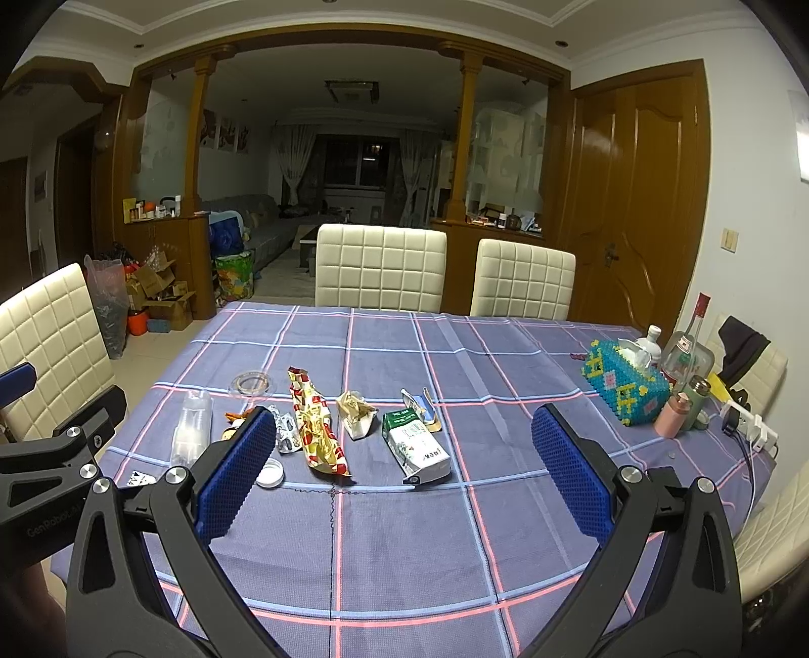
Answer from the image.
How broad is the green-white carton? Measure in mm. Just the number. 53
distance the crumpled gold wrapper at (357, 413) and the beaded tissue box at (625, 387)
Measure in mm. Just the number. 486
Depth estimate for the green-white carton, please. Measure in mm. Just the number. 355
